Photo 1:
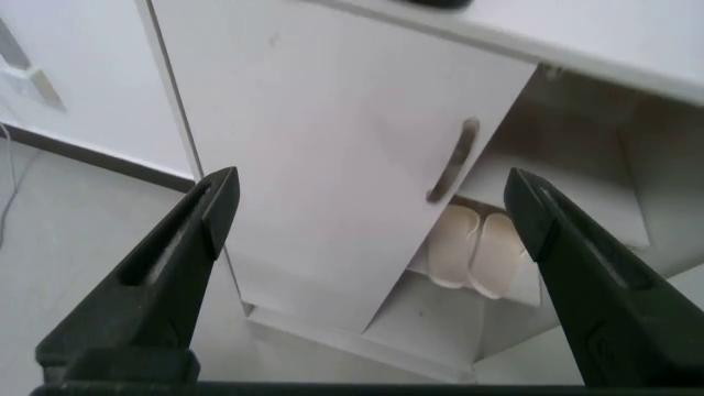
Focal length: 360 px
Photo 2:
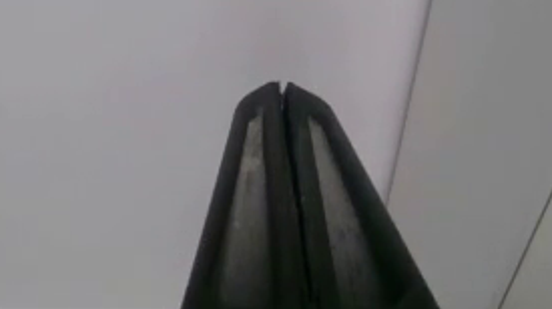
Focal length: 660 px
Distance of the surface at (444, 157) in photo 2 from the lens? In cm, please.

60.7 cm

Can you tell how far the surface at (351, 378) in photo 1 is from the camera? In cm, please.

80.3 cm

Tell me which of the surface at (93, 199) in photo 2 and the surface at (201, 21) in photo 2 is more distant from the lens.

The surface at (93, 199) in photo 2

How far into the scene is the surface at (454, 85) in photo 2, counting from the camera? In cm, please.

57.6 cm

